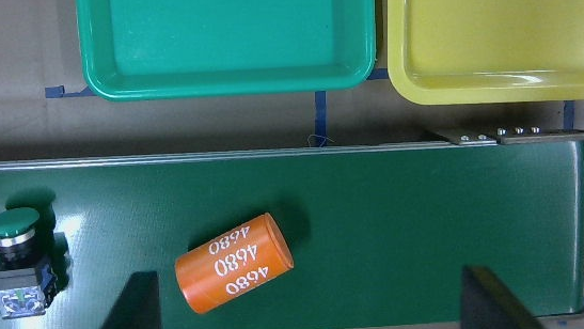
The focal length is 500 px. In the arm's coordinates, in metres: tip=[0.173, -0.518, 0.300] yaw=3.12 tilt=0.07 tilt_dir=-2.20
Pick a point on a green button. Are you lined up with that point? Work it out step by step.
Green button: at (13, 222)
Where the gripper would land: (275, 158)
Error right in the picture: about -0.201 m
Error up in the picture: about -0.041 m
Picture right, in the arm's axes = (cos(yaw), sin(yaw)) = (cos(3.12), sin(3.12)) = (-1.000, 0.022)
Picture up, in the arm's axes = (-sin(yaw), cos(yaw)) = (-0.022, -1.000)
Move = error right * picture right + error up * picture up = -0.201 * (-1.000, 0.022) + (-0.041) * (-0.022, -1.000) = (0.202, 0.037) m
New position = tip + move = (0.173, -0.518) + (0.202, 0.037) = (0.375, -0.481) m
Length of the move = sqrt(0.202^2 + 0.037^2) = 0.205 m
Lined up (within 0.02 m)? 0.205 >= 0.02, so no
